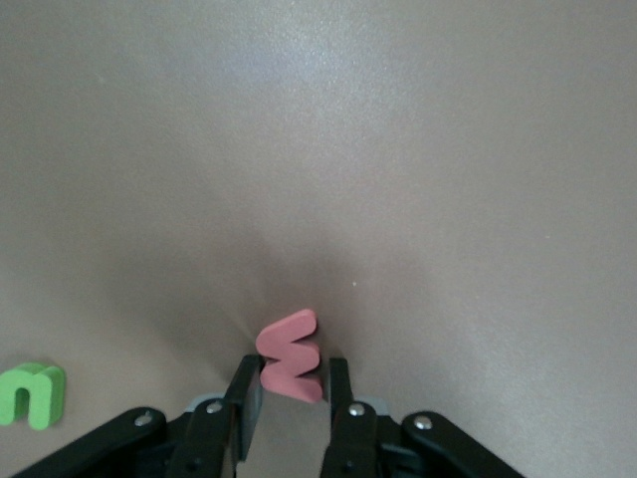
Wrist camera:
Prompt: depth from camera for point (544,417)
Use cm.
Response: 15.7cm

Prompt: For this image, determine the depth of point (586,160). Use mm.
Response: 148mm

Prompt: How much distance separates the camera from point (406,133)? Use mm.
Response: 148mm

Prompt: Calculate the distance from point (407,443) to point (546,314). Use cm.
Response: 8.6cm

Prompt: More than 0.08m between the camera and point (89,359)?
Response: yes

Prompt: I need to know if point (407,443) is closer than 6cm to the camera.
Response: no

